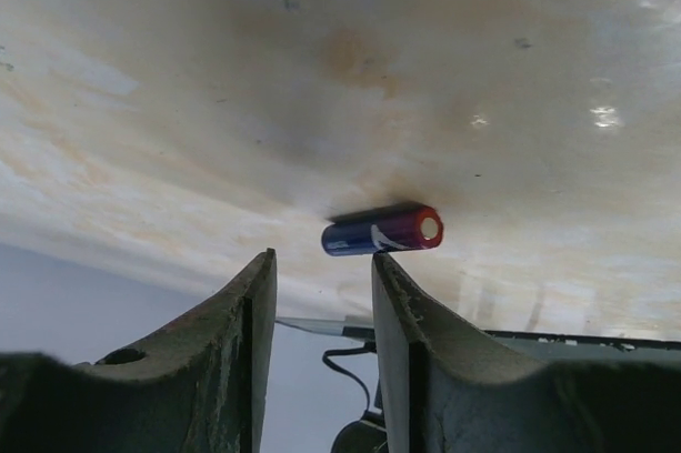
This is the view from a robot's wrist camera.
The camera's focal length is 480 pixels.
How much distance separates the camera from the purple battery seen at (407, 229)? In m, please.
The camera is 0.120 m from the purple battery seen at (407, 229).
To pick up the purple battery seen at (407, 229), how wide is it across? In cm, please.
It's about 1.1 cm across.
